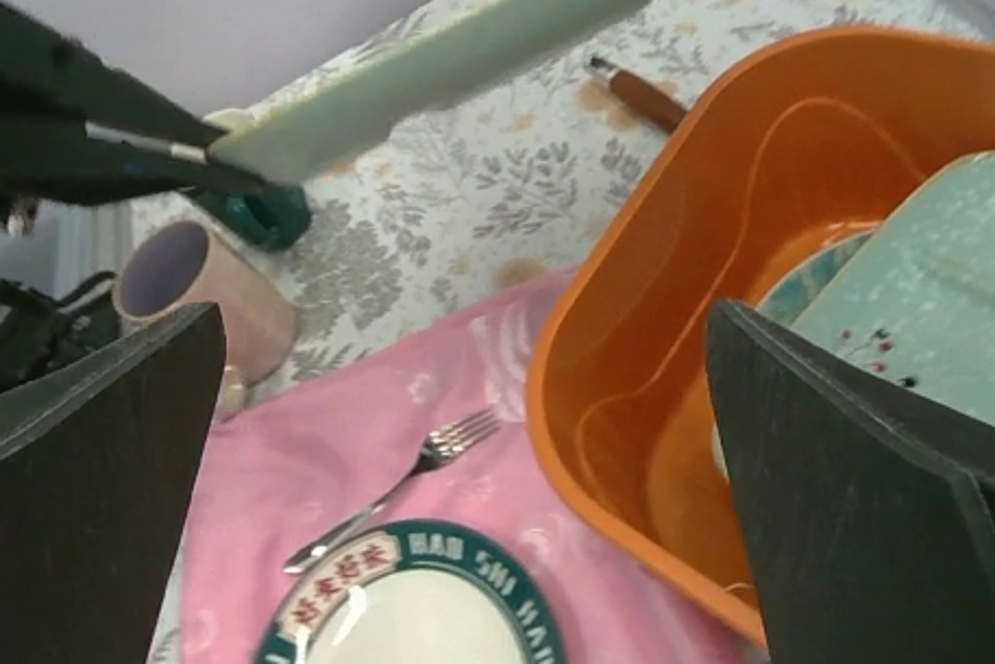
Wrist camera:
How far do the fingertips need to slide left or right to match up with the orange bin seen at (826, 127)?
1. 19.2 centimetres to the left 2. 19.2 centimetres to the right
2
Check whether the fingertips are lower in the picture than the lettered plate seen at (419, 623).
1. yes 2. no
2
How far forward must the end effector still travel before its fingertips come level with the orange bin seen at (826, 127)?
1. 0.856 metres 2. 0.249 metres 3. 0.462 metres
2
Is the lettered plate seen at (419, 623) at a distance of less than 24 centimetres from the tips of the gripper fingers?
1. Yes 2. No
2
